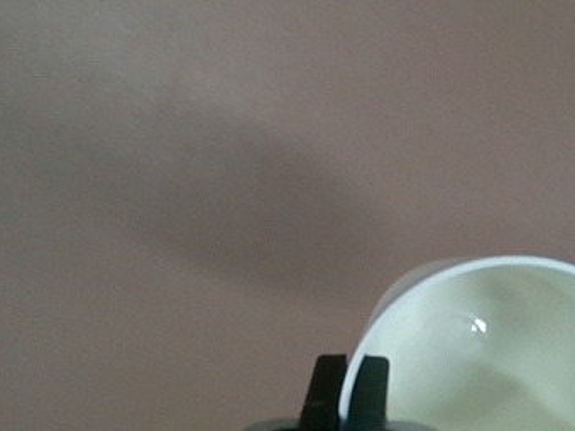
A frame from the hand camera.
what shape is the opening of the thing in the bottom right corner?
round, partly cut off

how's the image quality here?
it's a bit dim and soft, with some grain and a blurry shadow across the background.

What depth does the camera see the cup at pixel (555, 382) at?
7.2 in

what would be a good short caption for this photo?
gripper holding a white cup's rim

